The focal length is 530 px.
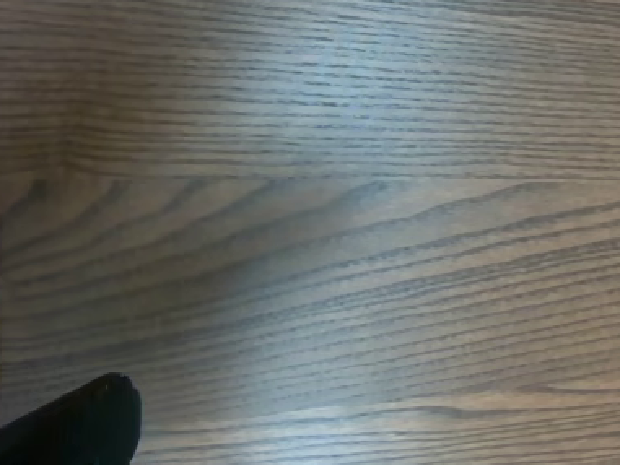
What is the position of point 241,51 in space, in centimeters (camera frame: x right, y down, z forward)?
(-2.9, -7.9, 23.5)

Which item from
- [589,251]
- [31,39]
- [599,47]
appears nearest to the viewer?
[31,39]

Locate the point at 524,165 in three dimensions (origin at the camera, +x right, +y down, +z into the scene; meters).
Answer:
(0.112, -0.035, 0.261)

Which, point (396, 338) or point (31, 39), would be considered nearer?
point (31, 39)

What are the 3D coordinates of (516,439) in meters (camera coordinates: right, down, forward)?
(0.123, 0.124, 0.301)

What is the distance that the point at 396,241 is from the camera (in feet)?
0.864

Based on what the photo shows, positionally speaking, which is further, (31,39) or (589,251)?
(589,251)

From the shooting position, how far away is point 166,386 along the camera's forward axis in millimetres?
267

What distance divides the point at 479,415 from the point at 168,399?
0.167m

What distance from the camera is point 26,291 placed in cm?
24.9

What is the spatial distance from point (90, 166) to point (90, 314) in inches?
2.62

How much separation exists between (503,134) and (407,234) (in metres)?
0.071

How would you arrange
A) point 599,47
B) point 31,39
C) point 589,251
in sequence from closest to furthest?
point 31,39
point 599,47
point 589,251

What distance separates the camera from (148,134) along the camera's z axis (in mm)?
239

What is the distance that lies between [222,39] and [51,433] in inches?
7.45

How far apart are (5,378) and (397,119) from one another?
211mm

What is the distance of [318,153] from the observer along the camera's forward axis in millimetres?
249

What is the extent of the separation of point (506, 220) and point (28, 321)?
0.754 feet

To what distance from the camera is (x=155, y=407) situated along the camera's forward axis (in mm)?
269

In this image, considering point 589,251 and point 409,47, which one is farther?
point 589,251

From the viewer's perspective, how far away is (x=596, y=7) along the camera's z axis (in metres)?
0.246

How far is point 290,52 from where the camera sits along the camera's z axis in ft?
0.777

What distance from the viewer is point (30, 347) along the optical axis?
25.5 cm
